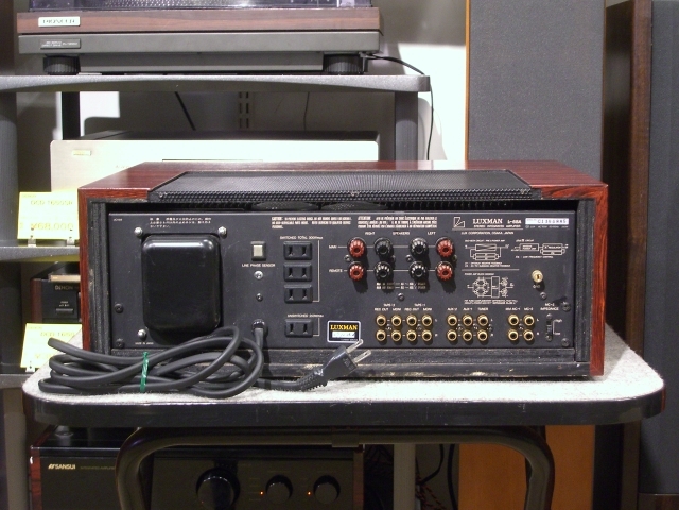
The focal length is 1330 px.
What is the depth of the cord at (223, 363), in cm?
122.2
